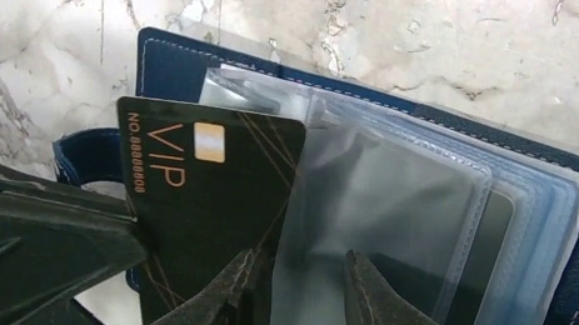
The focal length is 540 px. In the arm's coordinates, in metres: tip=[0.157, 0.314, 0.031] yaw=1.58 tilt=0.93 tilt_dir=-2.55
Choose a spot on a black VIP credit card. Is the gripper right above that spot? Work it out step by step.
Black VIP credit card: at (210, 156)
Going straight down, the gripper lands at: (330, 255)
Gap right in the image ~ -0.026 m
Gap up in the image ~ 0.029 m
Image right, in the arm's axes = (cos(yaw), sin(yaw)) = (cos(1.58), sin(1.58)) = (-0.009, 1.000)
Image up, in the arm's axes = (-sin(yaw), cos(yaw)) = (-1.000, -0.009)
Move = gap right * image right + gap up * image up = -0.026 * (-0.009, 1.000) + 0.029 * (-1.000, -0.009) = (-0.029, -0.026) m
Goal = tip + move = (0.157, 0.314) + (-0.029, -0.026) = (0.128, 0.288) m
Distance to move = sqrt((-0.029)**2 + (-0.026)**2) = 0.039 m
Lined up (within 0.02 m)? 0.039 >= 0.02, so no
